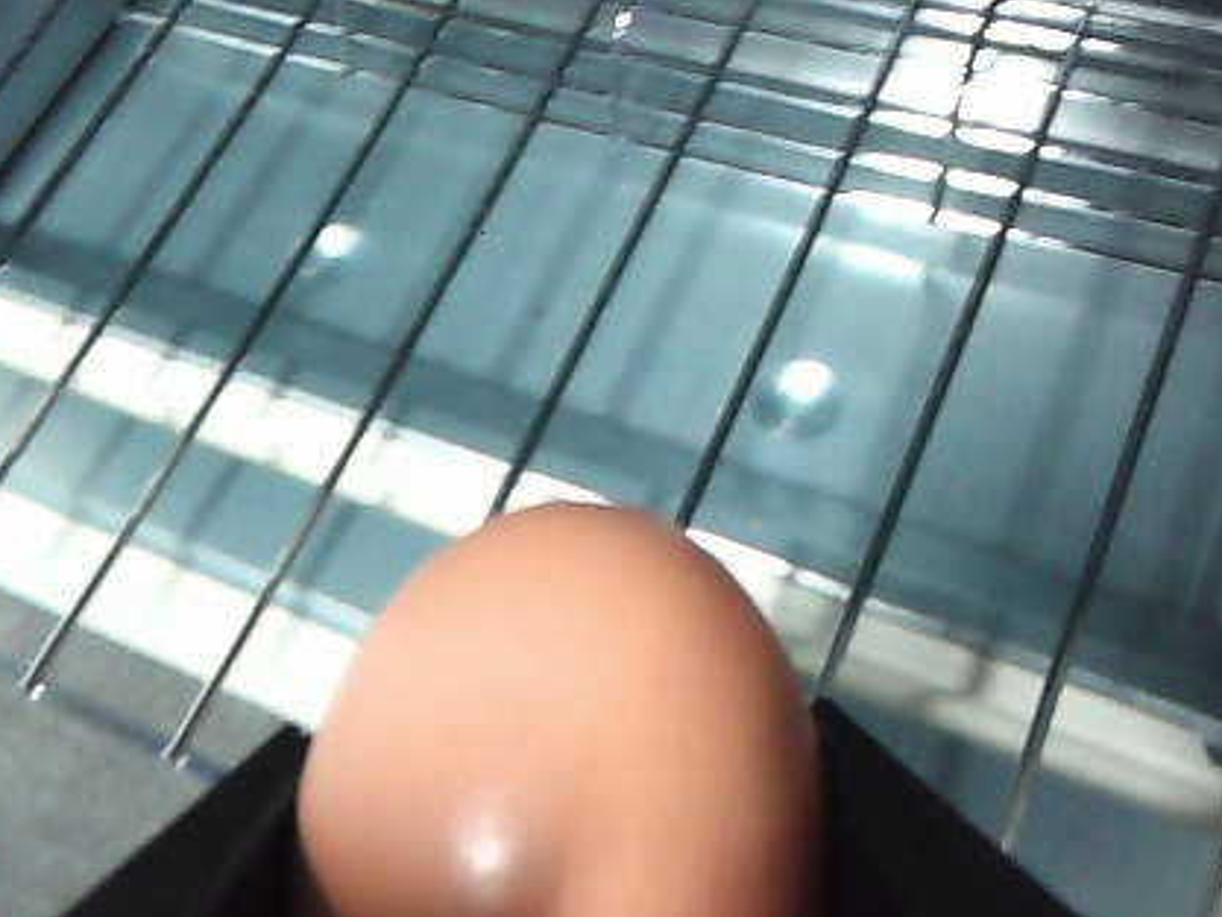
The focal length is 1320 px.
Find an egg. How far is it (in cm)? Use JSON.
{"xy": [558, 810], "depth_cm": 8.6}
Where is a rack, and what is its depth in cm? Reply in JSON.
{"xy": [558, 238], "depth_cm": 26.3}
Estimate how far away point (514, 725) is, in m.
0.089
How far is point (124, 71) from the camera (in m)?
0.305
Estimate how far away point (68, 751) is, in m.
0.250
